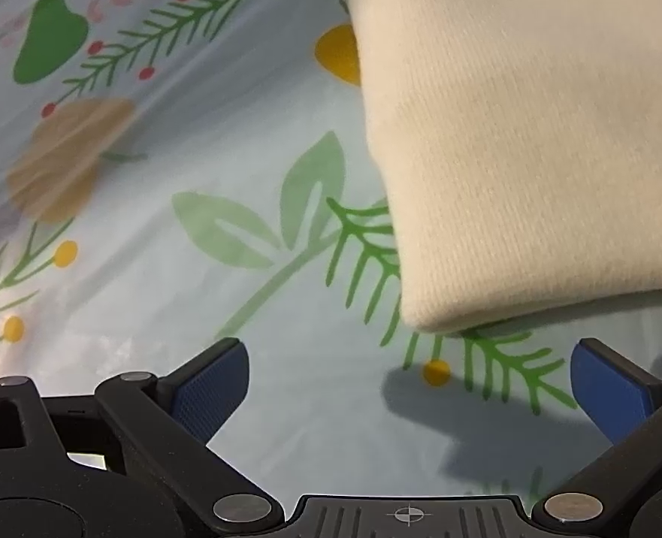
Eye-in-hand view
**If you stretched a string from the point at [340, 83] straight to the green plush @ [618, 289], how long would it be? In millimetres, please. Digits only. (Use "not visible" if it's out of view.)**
not visible

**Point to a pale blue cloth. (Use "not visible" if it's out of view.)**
[119, 133]

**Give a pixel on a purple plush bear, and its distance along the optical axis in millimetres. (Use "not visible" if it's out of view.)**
not visible

